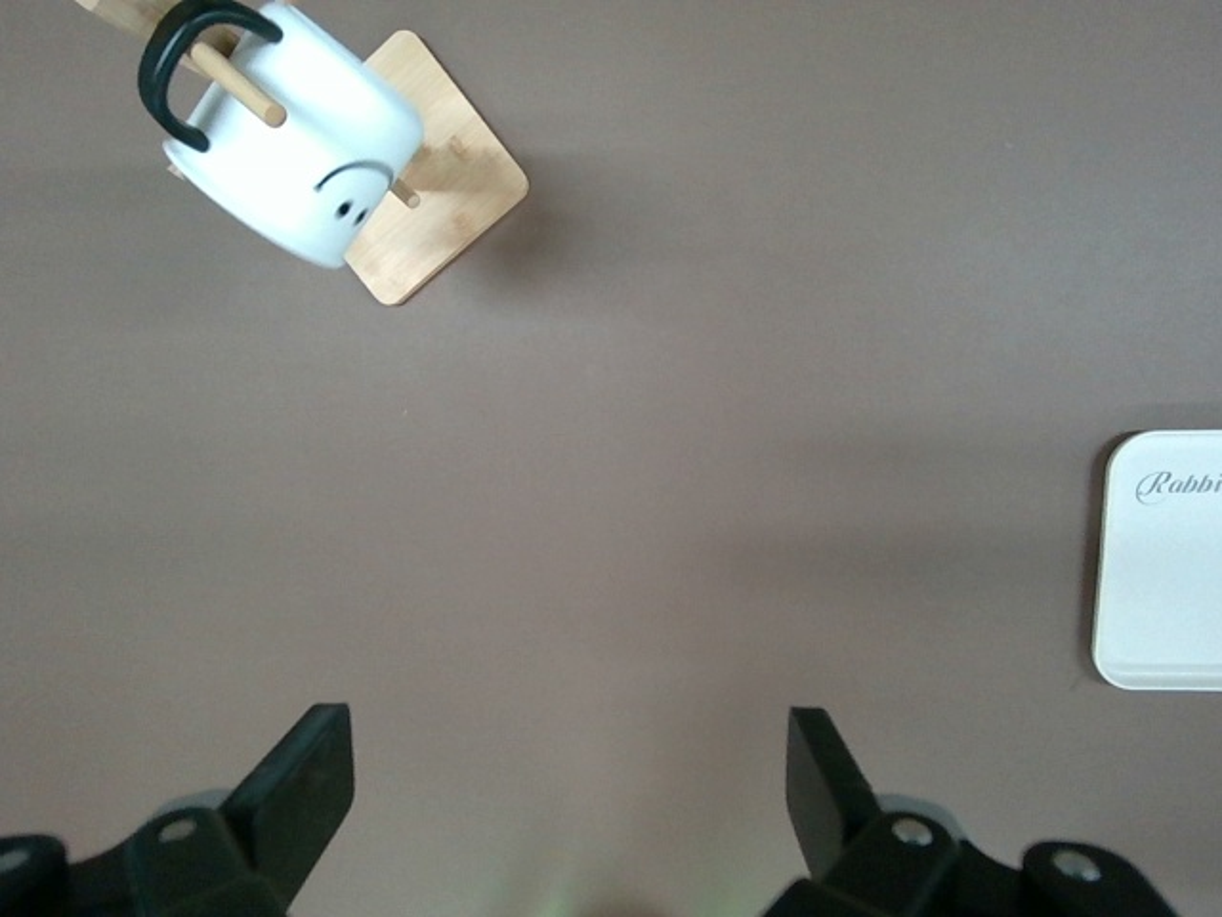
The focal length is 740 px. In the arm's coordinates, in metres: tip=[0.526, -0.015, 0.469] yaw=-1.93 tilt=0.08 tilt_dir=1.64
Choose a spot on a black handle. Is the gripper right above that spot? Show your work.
Black handle: pixel (167, 52)
Where the gripper would land: (648, 470)
Error right in the picture ≈ -0.176 m
Error up in the picture ≈ 0.212 m
Picture right, in the arm's axes = (cos(yaw), sin(yaw)) = (cos(-1.93), sin(-1.93)) = (-0.352, -0.936)
Picture up, in the arm's axes = (-sin(yaw), cos(yaw)) = (0.936, -0.352)
Move = error right * picture right + error up * picture up = -0.176 * (-0.352, -0.936) + 0.212 * (0.936, -0.352) = (0.260, 0.090) m
Target = tip + move = (0.526, -0.015) + (0.260, 0.090) = (0.786, 0.075) m
Distance to move = sqrt(0.260^2 + 0.090^2) = 0.275 m
Lined up (within 0.02 m)? 0.275 >= 0.02, so no
